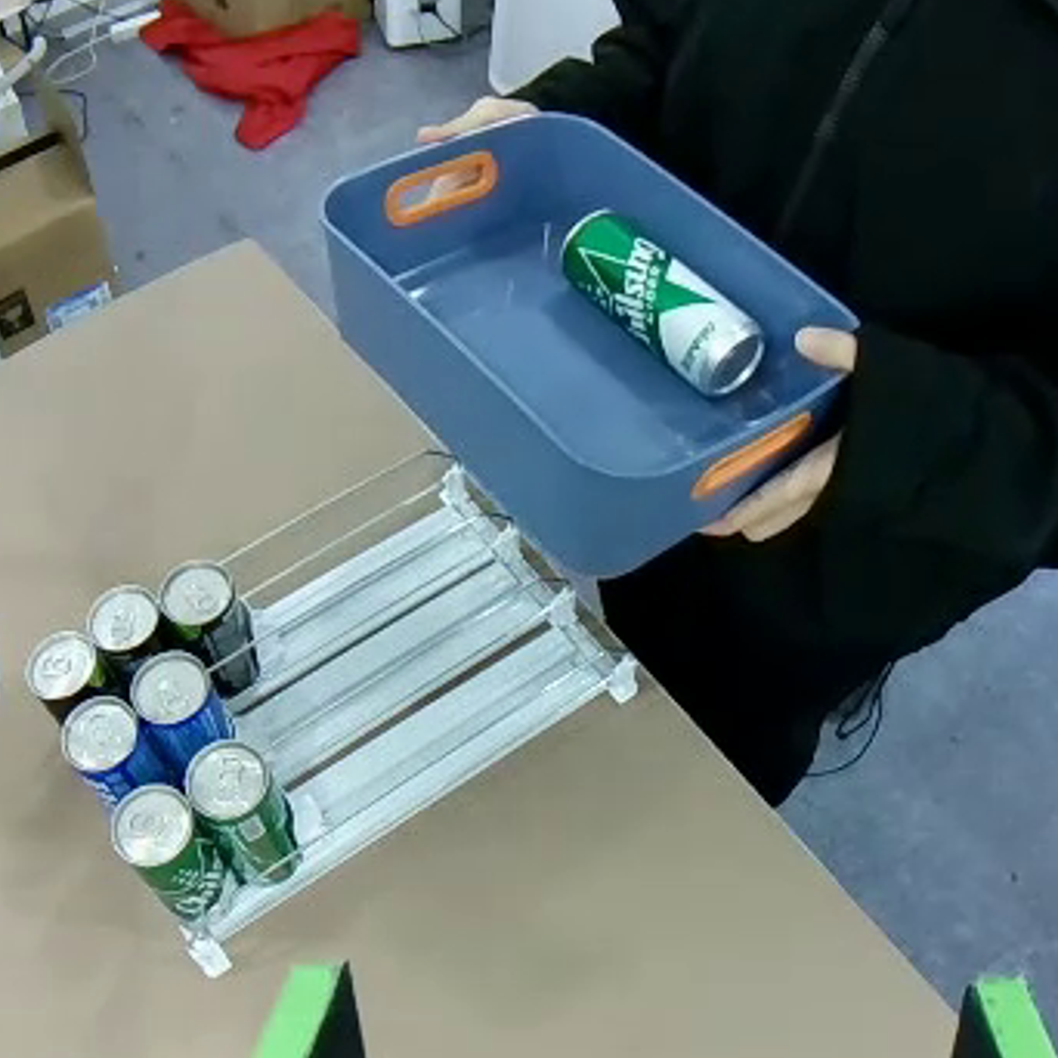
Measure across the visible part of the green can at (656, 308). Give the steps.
Real size ≈ 5.3 cm
Endpoints: (633, 336), (689, 269)
Apparent size = sqrt((689 - 633)^2 + (336 - 269)^2) = 87 px
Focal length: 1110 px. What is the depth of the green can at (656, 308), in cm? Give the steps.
Distance from the camera = focal length * real size / apparent size = 1110 * 5.3 / 87 = 67.6 cm
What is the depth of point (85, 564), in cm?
85.7
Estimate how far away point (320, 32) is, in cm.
262.9
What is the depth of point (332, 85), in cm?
260.0
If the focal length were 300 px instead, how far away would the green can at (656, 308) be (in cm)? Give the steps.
Distance from the camera = focal length * real size / apparent size = 300 * 5.3 / 87 = 18.3 cm
